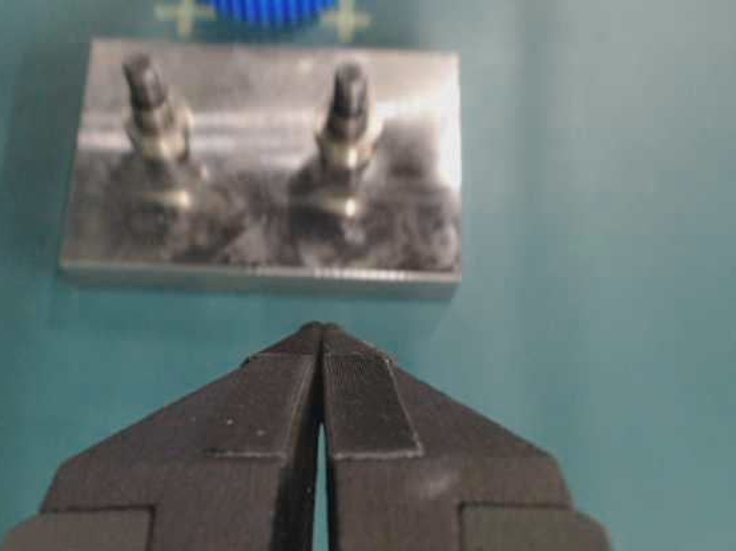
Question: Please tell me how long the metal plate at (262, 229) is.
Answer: 14.6 cm.

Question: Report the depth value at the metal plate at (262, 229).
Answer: 31.4 cm.

